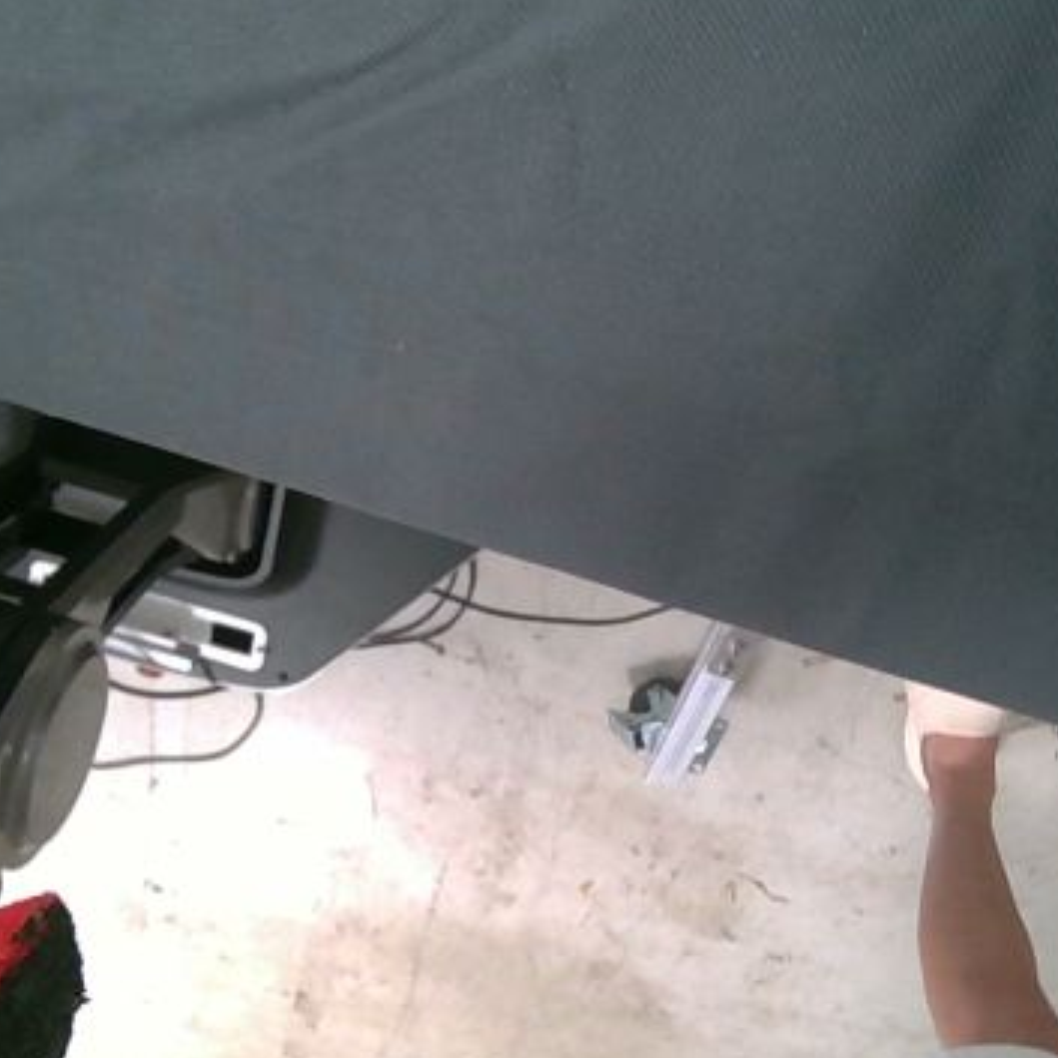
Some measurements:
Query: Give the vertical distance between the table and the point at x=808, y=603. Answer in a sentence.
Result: Its height is 0.0 inches.
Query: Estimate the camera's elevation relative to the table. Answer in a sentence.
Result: It's 7.7 inches up.
